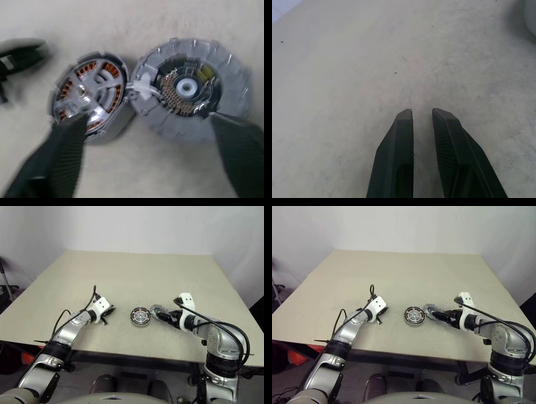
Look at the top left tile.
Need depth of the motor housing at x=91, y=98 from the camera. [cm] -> 17.2 centimeters
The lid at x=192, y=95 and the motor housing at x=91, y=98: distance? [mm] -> 89 millimeters
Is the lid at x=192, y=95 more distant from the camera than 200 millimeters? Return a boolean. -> false
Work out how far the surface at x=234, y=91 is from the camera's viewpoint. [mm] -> 125 millimeters
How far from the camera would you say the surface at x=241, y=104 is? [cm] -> 12.1 centimeters
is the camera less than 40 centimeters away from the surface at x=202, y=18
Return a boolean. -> true
